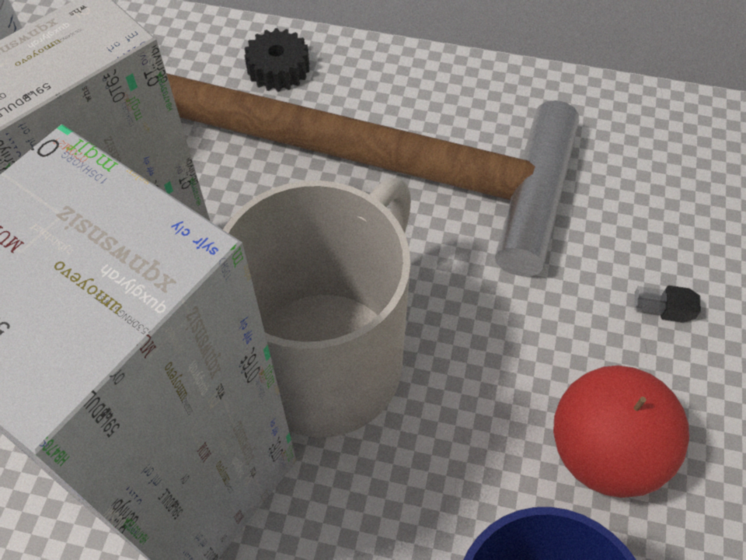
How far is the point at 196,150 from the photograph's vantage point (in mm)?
501

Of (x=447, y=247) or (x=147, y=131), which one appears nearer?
(x=147, y=131)

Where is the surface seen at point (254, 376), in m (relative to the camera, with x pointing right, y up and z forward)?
(-0.043, -0.035, 0.294)

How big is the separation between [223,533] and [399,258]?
146 millimetres

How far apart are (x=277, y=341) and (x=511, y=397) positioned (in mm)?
150

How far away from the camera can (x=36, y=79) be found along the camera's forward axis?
29.4 cm

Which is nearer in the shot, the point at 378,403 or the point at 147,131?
the point at 147,131

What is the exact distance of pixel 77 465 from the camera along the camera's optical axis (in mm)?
220

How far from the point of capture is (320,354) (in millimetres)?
325

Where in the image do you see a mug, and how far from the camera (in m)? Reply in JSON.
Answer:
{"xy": [330, 292], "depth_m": 0.442}

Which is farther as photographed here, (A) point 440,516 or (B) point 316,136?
(B) point 316,136

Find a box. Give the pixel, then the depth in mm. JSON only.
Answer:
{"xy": [134, 353], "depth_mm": 214}

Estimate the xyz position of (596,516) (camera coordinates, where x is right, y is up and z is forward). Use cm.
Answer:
(10.6, -11.2, 38.8)

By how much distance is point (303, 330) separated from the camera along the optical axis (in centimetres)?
43.3

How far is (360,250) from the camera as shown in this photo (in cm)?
39.5

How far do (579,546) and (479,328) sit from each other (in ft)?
0.473

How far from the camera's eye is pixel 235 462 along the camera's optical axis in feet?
1.071

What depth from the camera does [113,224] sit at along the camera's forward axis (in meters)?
0.234

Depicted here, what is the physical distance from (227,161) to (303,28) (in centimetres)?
12.2
